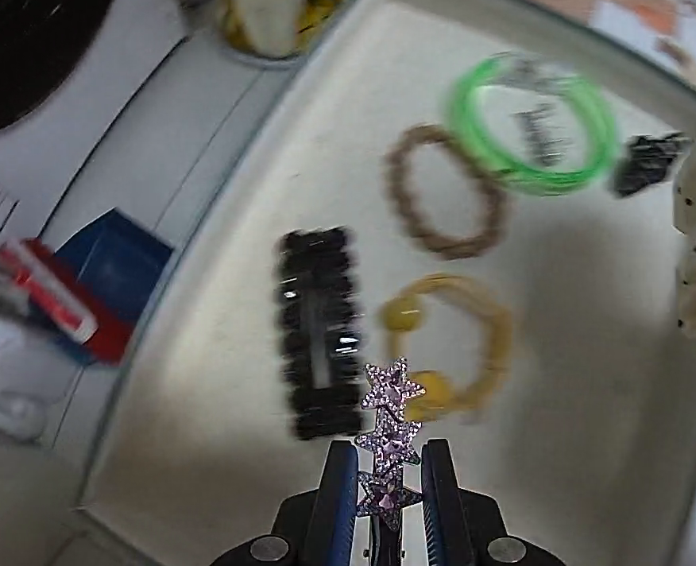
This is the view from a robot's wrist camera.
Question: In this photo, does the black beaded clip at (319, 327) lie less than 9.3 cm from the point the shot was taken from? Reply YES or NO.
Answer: NO.

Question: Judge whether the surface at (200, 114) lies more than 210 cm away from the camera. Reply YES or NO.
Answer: NO.

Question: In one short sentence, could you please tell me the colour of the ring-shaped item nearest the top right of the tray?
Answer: It is bright green.

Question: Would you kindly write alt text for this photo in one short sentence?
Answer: A gripper holds a sparkly star-decorated piece above a pale tray of colourful bands and accessories.

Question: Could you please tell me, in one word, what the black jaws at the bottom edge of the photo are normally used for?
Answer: Gripping

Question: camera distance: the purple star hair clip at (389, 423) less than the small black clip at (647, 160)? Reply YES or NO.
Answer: YES.

